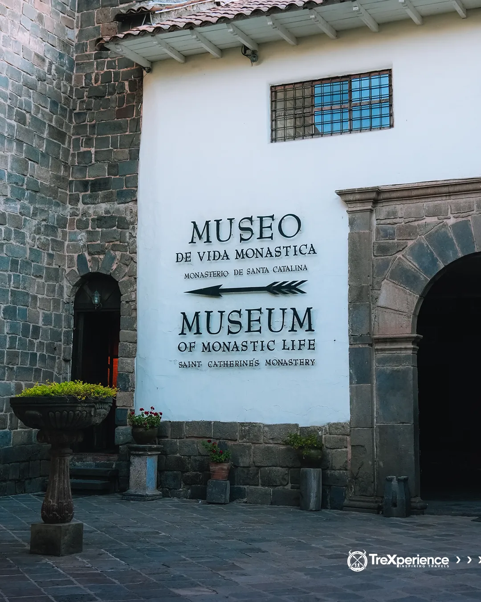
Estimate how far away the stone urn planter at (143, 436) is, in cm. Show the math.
Edge pixels: (131, 433), (157, 433)
Physical span ≈ 32.1 cm
Span in pixels = 157 - 131 = 26 px
Focal length ≈ 750 px
Depth = focal length × physical span / span in pixels = 750 × 32.1 / 26 = 926.0 cm
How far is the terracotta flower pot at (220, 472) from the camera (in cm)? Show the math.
Edge pixels: (209, 468), (230, 468)
Physical span ≈ 24.2 cm
Span in pixels = 230 - 209 = 21 px
Depth = focal length × physical span / span in pixels = 750 × 24.2 / 21 = 864.3 cm
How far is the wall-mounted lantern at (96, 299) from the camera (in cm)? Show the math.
Edge pixels: (96, 290), (96, 309)
Physical span ≈ 26.2 cm
Span in pixels = 309 - 290 = 19 px
Depth = focal length × physical span / span in pixels = 750 × 26.2 / 19 = 1034.2 cm
